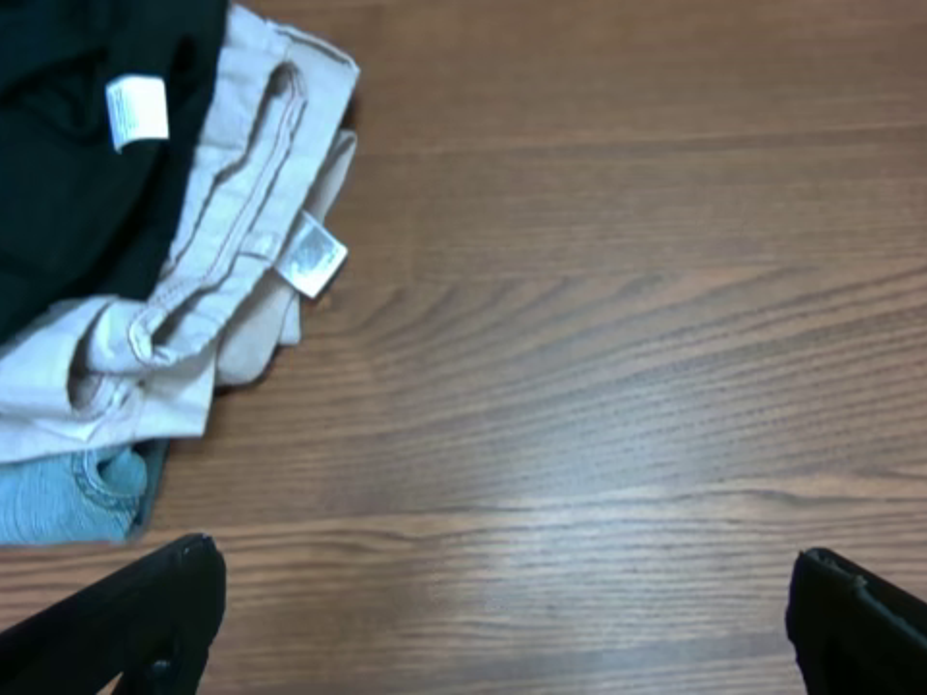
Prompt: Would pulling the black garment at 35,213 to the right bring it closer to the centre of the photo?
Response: yes

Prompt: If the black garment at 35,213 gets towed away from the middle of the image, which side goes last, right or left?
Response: right

